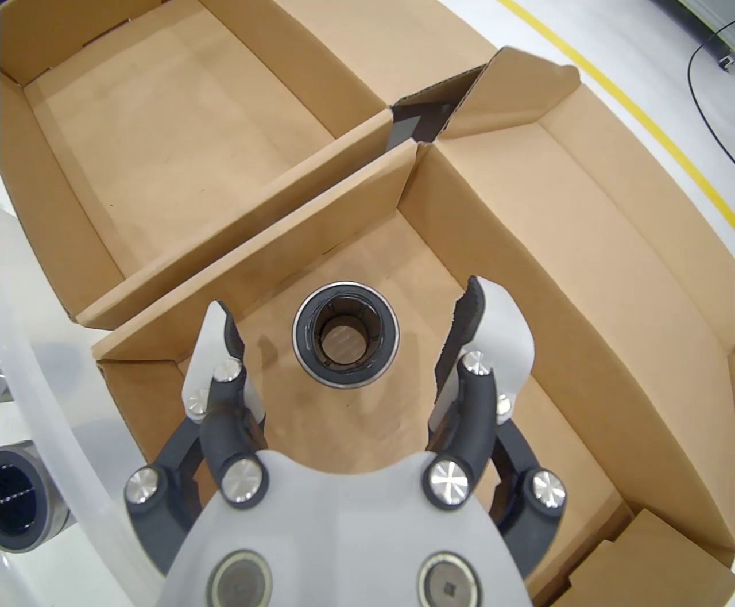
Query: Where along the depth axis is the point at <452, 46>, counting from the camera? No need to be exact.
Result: 11 inches
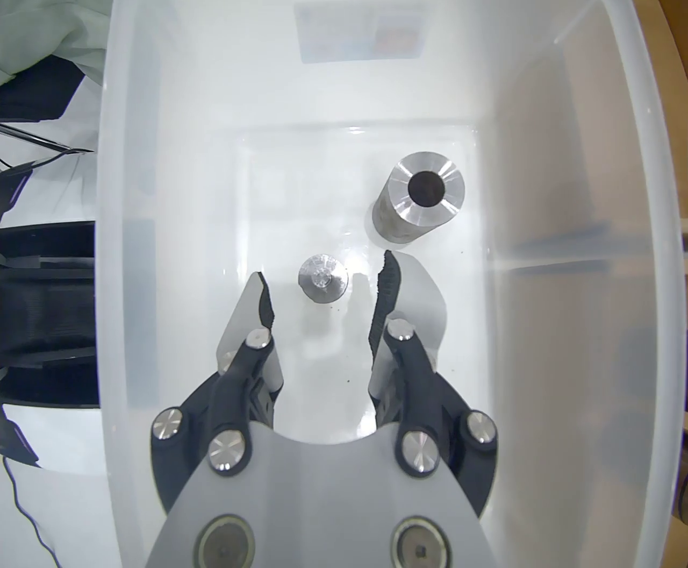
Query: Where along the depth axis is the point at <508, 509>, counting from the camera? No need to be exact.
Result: 6 inches
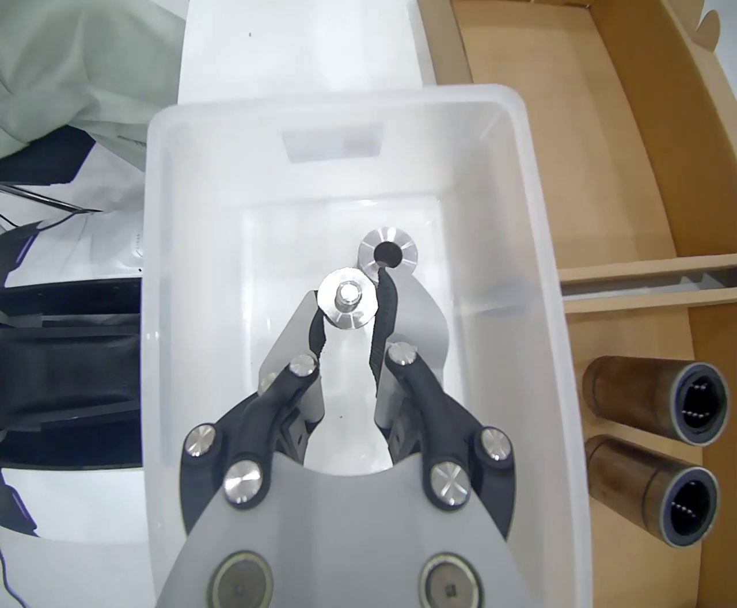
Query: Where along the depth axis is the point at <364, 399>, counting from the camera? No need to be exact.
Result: 8 inches
